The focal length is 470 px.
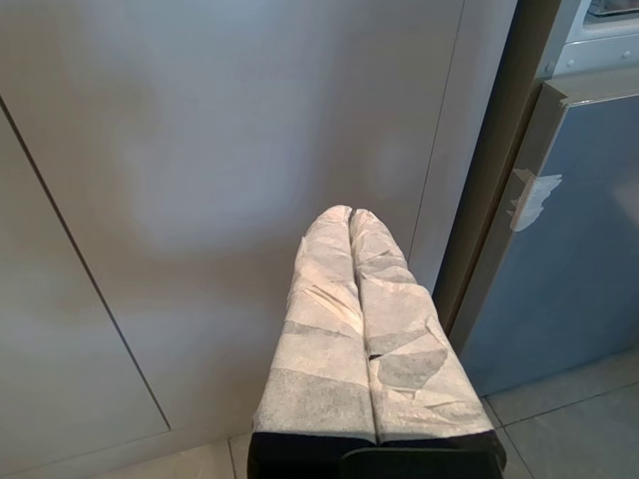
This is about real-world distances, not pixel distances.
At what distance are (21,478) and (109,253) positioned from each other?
23.27 inches

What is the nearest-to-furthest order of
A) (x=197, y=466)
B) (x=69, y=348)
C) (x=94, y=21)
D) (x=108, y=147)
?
(x=94, y=21) → (x=108, y=147) → (x=69, y=348) → (x=197, y=466)

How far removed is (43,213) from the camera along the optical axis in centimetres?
48.8

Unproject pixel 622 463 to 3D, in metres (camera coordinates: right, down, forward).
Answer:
(0.661, 0.491, 1.023)

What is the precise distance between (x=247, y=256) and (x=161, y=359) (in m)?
0.250

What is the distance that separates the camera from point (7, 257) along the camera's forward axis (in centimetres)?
51.0

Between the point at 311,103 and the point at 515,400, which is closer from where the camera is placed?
the point at 311,103

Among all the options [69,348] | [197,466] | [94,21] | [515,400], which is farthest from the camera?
[515,400]

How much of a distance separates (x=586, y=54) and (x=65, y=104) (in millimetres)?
577

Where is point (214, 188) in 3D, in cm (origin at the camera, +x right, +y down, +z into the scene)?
(-12.3, -5.9, 54.2)

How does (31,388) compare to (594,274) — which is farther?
(594,274)

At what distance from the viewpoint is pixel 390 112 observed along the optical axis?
0.552 meters

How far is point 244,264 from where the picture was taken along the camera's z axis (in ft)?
2.121

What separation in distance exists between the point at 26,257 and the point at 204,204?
20.8 centimetres

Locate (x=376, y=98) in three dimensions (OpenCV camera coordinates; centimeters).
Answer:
(6.3, -16.0, 53.1)

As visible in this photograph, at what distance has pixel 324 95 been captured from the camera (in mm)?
507

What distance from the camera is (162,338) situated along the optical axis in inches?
27.60

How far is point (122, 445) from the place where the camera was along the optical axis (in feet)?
2.937

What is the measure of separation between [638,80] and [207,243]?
0.559 metres

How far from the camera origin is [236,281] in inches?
26.22

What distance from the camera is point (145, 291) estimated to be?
619 mm

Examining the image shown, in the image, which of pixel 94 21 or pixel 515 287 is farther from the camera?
pixel 515 287

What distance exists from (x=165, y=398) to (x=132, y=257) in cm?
36.5
